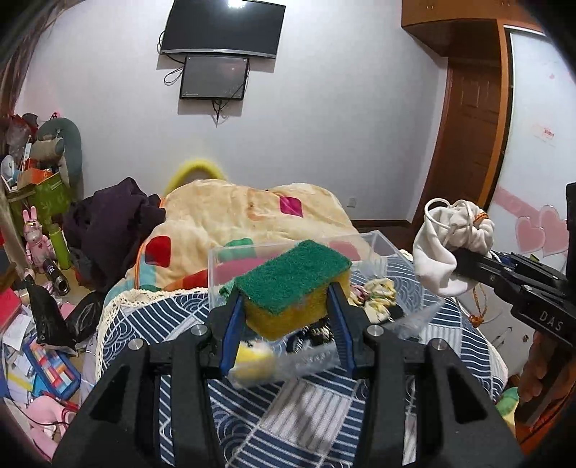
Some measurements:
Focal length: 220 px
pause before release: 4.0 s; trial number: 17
> Checking: how far is the surface at column 332, row 203 from my camera right now, in feet?
around 2.9 ft
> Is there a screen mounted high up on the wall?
Yes, there is.
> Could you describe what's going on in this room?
A black gripper holds a green and yellow object over an open bin of assorted items on a bed with patterned navy and white bedding. Another black gripper on the right holds a white pouch. Behind them are a rumpled cream blanket, a pale wall with dark screens, a brown wooden door and a cluttered area on the left.
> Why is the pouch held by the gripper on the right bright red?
The pouch on the right is white, not red.
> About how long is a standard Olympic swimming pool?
50 metres
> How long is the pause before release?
The pause before release is 4.0 seconds.
> Would you say the green-topped yellow sponge near column 293, row 281 or the surface at column 246, row 113 is farther from the camera?
the surface at column 246, row 113
> Which is the closer of the two, the surface at column 367, row 103 or the surface at column 126, row 255?
the surface at column 126, row 255
